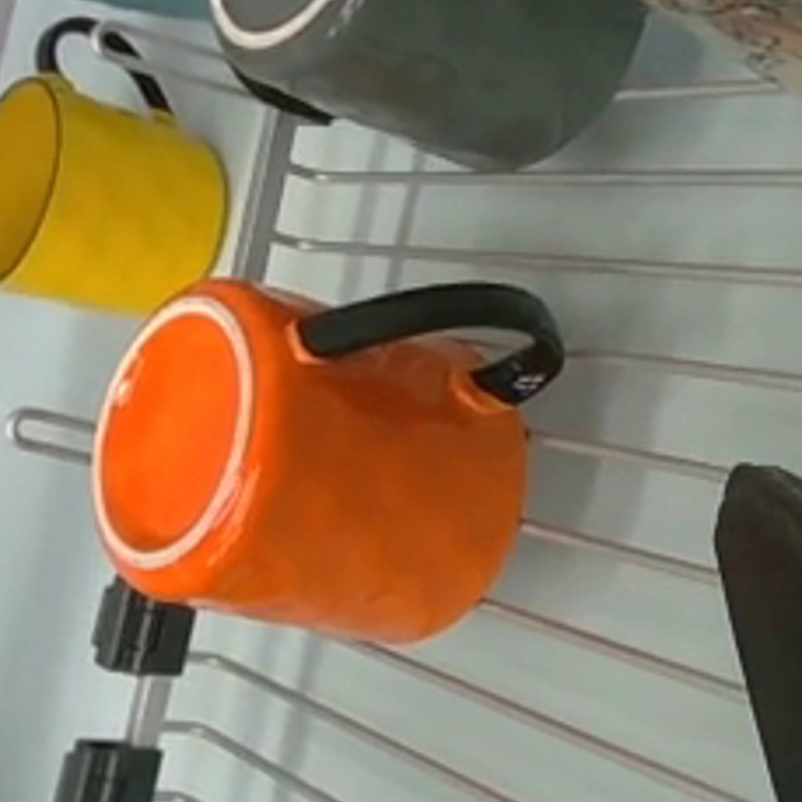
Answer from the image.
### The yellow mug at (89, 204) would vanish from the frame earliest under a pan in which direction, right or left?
right

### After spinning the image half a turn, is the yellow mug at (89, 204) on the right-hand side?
yes

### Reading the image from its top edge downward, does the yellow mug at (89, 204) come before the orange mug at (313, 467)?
yes

